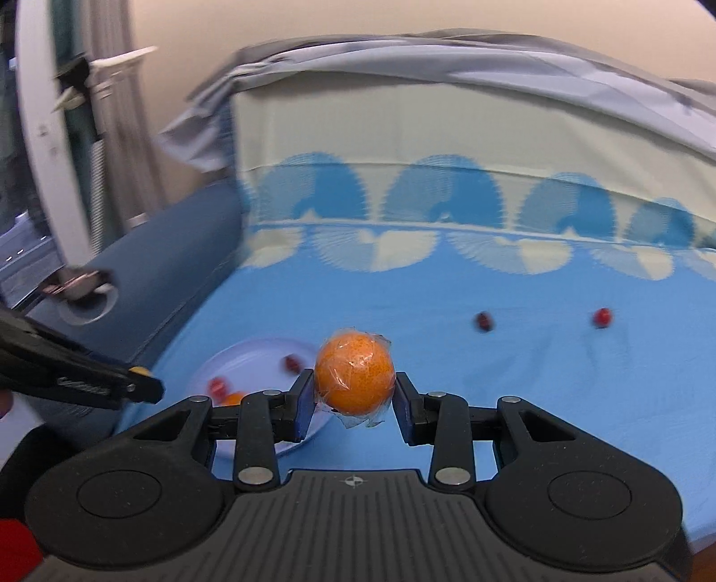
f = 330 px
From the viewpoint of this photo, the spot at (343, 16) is 643 mm away.
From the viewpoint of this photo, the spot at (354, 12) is 631 mm away.
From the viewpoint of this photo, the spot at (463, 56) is 532 mm away.
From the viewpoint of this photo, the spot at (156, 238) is 536 mm away.
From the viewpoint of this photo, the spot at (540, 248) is 637 mm away.
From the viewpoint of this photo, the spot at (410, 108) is 627 mm away.
